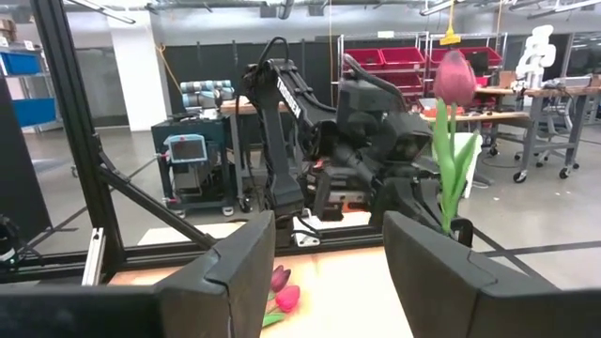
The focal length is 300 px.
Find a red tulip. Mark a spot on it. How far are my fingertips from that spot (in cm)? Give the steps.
Where the fingertips would meet: at (331, 222), depth ≈ 10.9 cm
Red tulip: at (286, 299), depth ≈ 50.9 cm
Forward = object depth - fingertip depth = 50.9 - 10.9 = 40.0 cm
Right of the fingertips ≈ -3.6 cm
Down from the fingertips ≈ 19.8 cm
Total distance = sqrt(forward^2 + right^2 + down^2) = sqrt(40.0^2 + (-3.6)^2 + 19.8^2) = 44.8 cm
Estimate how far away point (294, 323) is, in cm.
48.5
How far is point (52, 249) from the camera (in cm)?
229.9
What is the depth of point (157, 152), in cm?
251.3
